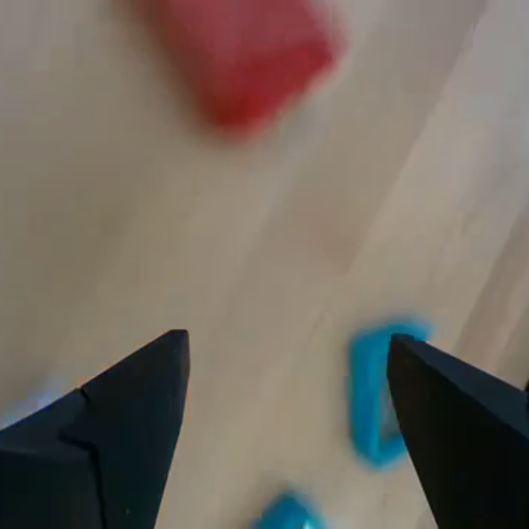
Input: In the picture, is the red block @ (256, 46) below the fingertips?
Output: No.
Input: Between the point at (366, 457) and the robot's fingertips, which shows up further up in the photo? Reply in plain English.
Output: In the photo, the robot's fingertips appear further up.
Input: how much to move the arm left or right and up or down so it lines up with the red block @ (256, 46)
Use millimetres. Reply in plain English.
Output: 7 millimeters to the left and 68 millimeters up to line up with the red block @ (256, 46).
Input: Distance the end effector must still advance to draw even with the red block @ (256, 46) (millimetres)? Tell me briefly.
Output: Something like 42 millimeters.
